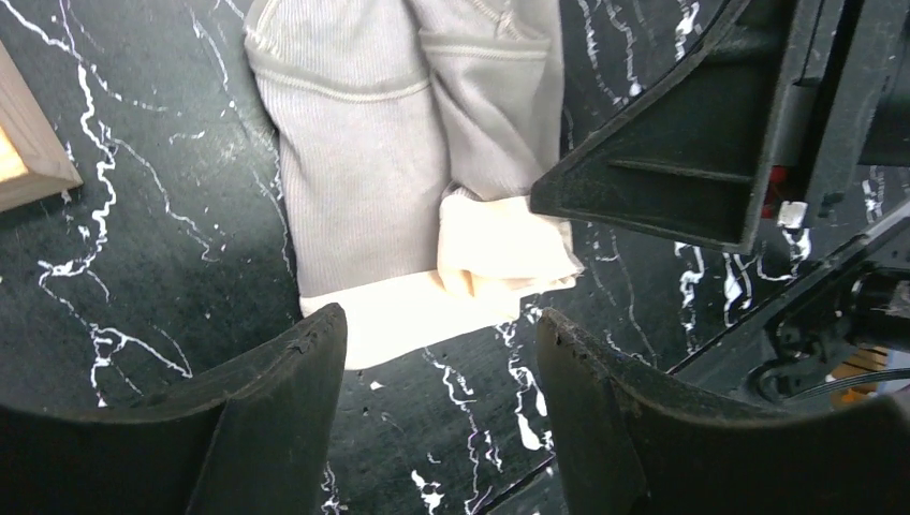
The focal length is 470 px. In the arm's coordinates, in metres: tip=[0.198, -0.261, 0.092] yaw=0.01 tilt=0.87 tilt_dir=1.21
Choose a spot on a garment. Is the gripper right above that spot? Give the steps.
Garment: pixel (412, 85)
Where the gripper would land: (379, 288)
Gap right in the image ≈ 0.017 m
Gap up in the image ≈ 0.095 m
Image right, in the arm's axes = (cos(yaw), sin(yaw)) = (cos(0.01), sin(0.01)) = (1.000, 0.010)
Image up, in the arm's axes = (-sin(yaw), cos(yaw)) = (-0.010, 1.000)
Move = gap right × image right + gap up × image up = 0.017 × (1.000, 0.010) + 0.095 × (-0.010, 1.000) = (0.016, 0.095) m
New position = tip + move = (0.198, -0.261) + (0.016, 0.095) = (0.214, -0.166) m
Distance to move = √(0.016² + 0.095²) = 0.096 m
Lined up (within 0.02 m)? 0.096 ≥ 0.02, so no
